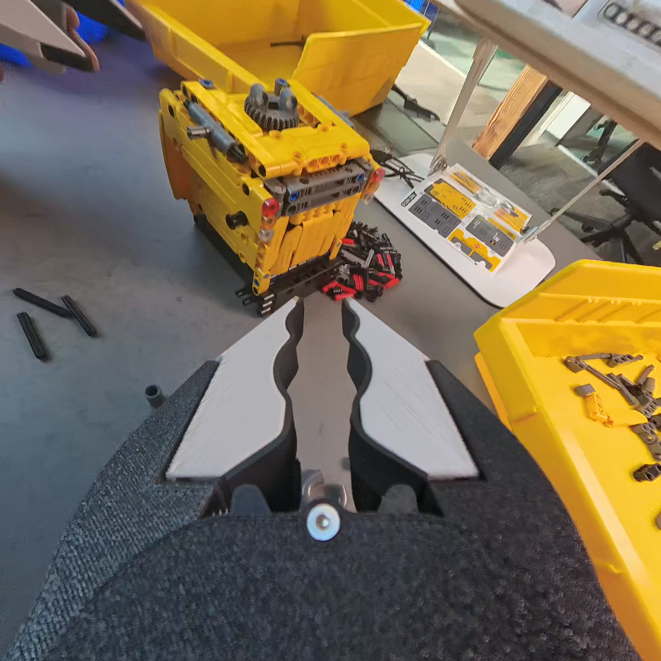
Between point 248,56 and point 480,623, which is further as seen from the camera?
point 248,56

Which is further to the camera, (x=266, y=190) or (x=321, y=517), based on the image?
(x=266, y=190)

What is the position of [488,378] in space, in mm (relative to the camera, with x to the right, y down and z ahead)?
(122, 37, 231)

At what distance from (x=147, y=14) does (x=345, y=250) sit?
30.2cm

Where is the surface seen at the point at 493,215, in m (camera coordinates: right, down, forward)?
(0.197, -0.139, 0.362)

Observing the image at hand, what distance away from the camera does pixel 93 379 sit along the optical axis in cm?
16.0

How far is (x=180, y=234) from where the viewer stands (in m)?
0.228

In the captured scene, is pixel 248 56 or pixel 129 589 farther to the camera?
pixel 248 56

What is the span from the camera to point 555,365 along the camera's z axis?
0.874 ft

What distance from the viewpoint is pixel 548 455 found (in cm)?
17.0

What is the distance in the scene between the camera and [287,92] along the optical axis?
6.06 inches

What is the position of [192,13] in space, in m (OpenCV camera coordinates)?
(-0.160, -0.368, 0.342)

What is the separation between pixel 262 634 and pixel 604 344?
34.5 cm

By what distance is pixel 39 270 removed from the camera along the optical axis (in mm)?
182

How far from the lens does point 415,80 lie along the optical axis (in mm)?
2762

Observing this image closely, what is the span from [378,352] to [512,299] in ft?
0.861

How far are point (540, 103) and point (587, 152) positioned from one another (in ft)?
7.237

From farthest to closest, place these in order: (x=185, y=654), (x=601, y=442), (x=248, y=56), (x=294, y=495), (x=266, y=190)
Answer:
(x=248, y=56), (x=601, y=442), (x=294, y=495), (x=266, y=190), (x=185, y=654)

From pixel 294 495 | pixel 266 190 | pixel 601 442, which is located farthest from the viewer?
pixel 601 442

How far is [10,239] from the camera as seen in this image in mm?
186

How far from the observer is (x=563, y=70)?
208mm

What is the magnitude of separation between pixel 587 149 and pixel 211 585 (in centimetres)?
439.9

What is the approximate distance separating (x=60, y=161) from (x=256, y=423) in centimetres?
29.3
